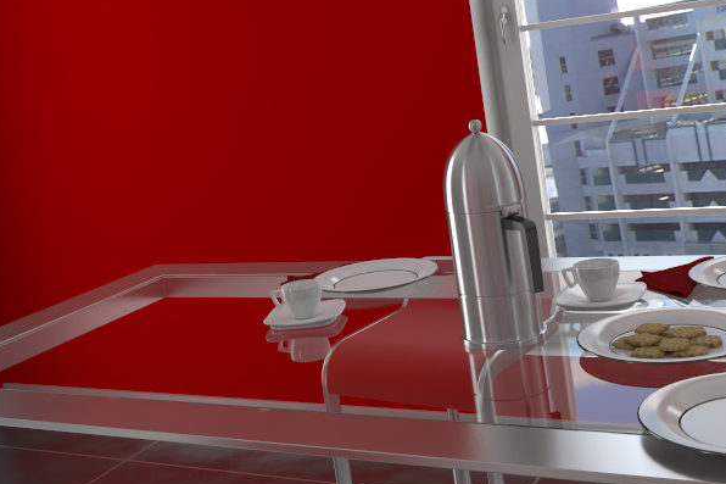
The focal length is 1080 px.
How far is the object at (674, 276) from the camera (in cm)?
156.4
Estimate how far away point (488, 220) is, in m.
1.333
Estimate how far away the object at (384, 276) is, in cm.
181.4
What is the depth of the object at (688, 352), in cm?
123.2
